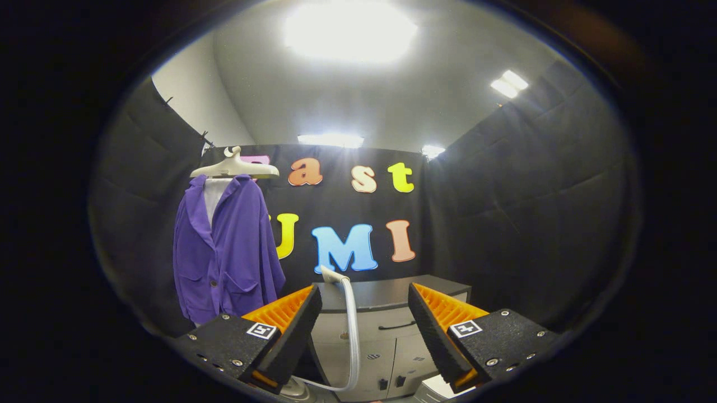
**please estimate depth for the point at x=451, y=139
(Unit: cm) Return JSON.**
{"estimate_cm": 306.6}

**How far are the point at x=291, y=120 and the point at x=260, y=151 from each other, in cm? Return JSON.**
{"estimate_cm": 174.1}

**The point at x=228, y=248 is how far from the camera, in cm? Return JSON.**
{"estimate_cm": 40.9}

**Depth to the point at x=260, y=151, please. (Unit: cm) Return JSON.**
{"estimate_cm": 116.4}

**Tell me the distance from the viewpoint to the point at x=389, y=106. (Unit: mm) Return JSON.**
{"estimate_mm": 2269}

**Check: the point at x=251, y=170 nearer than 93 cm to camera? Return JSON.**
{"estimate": true}

